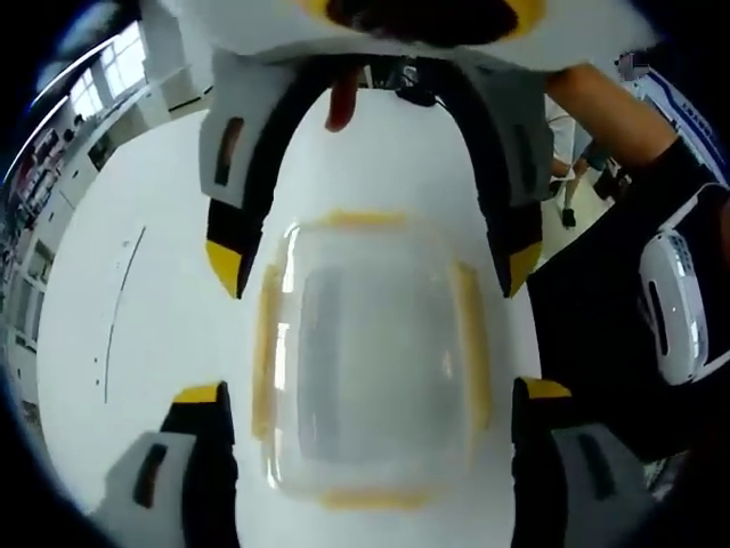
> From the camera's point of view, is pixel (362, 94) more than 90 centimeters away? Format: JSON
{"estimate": false}
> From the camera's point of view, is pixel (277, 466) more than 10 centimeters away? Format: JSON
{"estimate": true}
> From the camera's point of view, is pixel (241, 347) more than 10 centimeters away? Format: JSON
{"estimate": true}
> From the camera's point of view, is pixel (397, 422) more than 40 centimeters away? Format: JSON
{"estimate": false}
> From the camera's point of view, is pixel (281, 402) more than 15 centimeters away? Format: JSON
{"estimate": true}
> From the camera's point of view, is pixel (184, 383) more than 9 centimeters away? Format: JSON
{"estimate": true}
